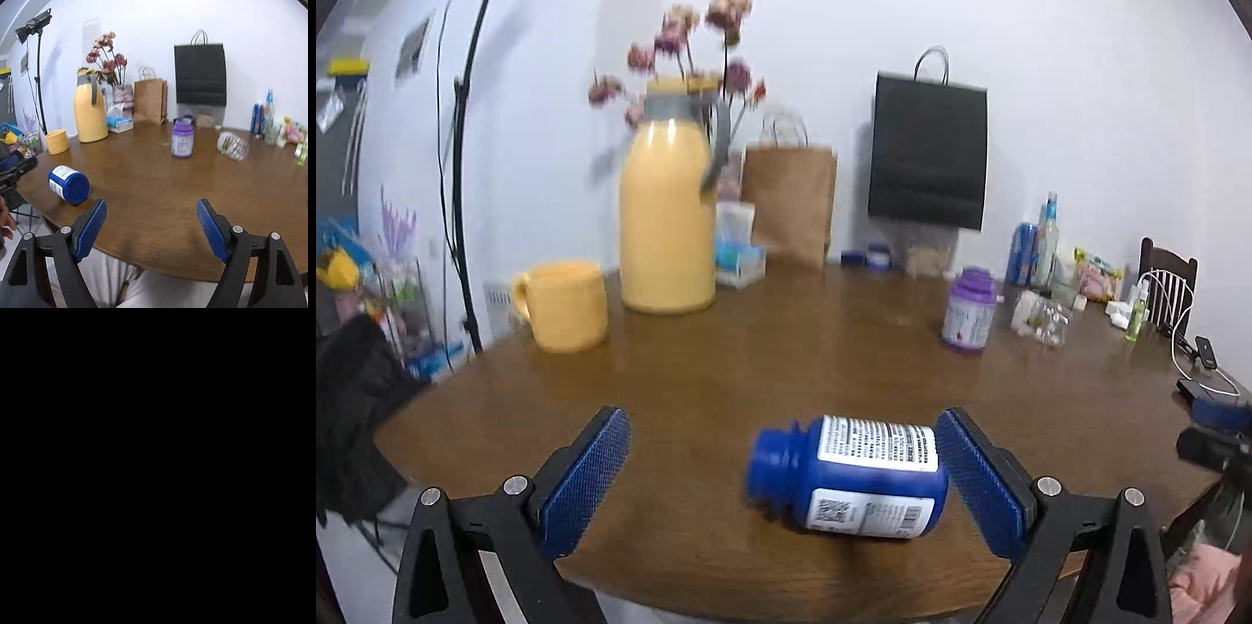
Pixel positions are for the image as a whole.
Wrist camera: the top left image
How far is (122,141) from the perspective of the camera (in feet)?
1.87

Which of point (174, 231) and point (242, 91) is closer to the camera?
point (174, 231)

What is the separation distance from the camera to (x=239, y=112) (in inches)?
28.07

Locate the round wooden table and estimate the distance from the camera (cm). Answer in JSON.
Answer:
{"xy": [154, 179], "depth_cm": 32.6}

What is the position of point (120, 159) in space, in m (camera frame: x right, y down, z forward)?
(-0.099, 0.014, 0.430)

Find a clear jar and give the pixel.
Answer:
[233,146]

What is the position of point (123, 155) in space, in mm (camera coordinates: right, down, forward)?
(-95, 2, 453)

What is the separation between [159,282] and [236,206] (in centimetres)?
23.1

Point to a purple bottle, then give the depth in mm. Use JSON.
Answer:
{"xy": [182, 141], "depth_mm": 396}

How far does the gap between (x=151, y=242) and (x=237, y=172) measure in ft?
0.93

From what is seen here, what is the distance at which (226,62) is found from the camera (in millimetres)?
622

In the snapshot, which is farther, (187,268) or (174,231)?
(174,231)

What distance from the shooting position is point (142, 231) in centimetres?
19.7

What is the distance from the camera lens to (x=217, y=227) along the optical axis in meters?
0.07

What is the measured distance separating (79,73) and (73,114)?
2.586ft

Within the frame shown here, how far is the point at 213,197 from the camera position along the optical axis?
25.8cm

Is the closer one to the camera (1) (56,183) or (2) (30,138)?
(1) (56,183)

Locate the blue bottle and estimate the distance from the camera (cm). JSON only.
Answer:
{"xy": [68, 185], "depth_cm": 22.1}

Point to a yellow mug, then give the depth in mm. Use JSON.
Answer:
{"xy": [57, 141], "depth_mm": 477}

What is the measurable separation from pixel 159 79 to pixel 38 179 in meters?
0.74

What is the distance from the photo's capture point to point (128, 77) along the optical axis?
856 mm

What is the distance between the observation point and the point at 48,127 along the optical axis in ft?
4.53
